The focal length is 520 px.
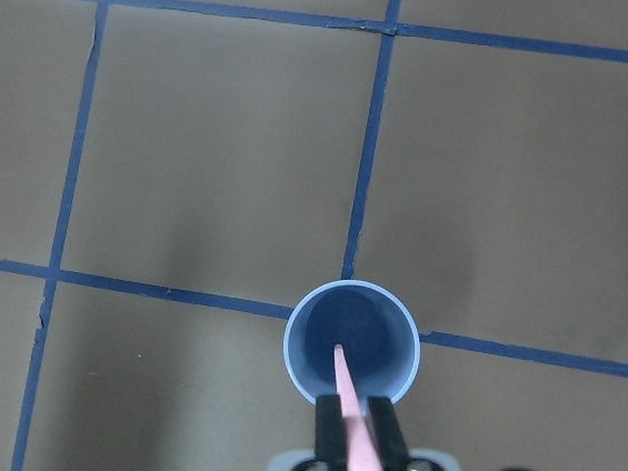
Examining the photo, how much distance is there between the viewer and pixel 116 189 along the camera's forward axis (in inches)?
16.69

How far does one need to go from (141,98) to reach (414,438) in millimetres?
345

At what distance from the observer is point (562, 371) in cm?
38.0

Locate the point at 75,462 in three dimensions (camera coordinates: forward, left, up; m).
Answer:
(0.411, 0.192, -0.182)

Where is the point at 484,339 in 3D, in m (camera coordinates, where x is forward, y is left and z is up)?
(0.387, -0.128, -0.078)

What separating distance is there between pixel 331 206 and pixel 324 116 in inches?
2.84

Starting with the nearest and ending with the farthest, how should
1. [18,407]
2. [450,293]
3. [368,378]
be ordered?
[368,378], [450,293], [18,407]

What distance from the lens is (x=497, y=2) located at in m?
0.404

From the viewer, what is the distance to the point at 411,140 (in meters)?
0.403

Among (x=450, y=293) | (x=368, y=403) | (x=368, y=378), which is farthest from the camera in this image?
(x=450, y=293)

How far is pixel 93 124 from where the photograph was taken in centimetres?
43.0

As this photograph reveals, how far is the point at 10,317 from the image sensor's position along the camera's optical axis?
1.395 ft

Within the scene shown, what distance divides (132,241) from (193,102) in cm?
12.3

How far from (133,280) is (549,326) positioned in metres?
0.324

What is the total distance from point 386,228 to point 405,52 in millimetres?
139

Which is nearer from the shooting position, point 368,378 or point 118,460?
point 368,378

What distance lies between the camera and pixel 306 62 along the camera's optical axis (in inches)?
16.36

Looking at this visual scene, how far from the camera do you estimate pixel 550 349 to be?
0.382 meters

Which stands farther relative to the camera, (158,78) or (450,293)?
(158,78)

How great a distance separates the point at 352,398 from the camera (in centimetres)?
17.2

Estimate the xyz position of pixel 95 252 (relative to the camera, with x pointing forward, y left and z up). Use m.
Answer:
(0.422, 0.179, -0.014)

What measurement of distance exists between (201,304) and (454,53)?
0.279 metres

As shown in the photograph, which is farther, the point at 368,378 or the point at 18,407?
the point at 18,407
